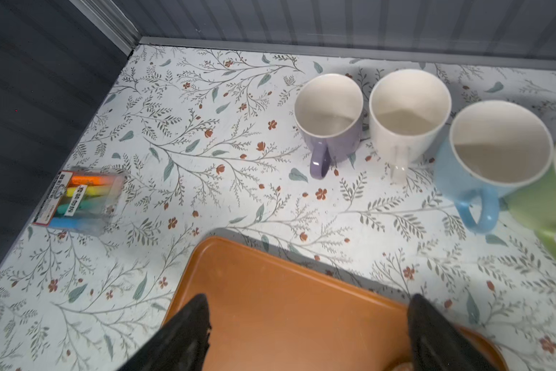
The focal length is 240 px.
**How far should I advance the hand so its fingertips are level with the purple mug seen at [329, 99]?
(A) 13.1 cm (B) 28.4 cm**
(B)

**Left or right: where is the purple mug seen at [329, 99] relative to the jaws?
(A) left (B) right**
(B)

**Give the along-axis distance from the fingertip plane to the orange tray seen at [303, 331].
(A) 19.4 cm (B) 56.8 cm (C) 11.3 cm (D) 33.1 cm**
(C)

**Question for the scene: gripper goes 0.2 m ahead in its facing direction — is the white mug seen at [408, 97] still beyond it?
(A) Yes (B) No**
(A)

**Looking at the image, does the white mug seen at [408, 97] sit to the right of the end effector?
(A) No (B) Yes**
(B)

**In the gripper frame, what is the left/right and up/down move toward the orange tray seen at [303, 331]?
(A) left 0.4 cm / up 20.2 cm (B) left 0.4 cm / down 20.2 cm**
(B)

